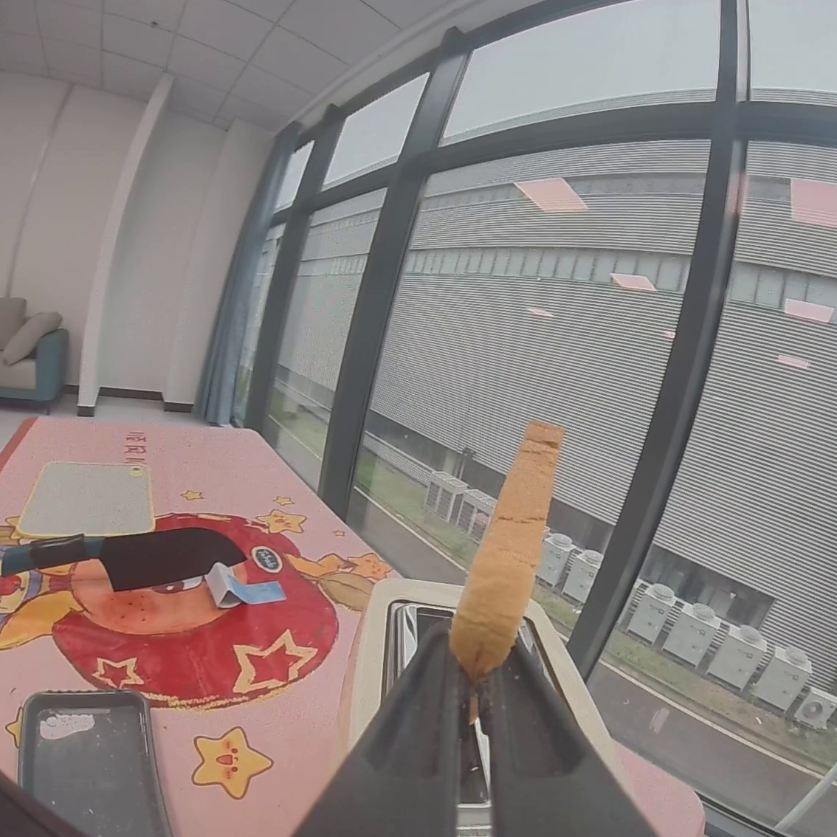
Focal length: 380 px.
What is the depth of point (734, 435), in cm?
85.2
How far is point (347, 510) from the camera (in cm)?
198.4
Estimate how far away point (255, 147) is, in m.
2.852
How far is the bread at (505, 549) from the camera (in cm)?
8.1
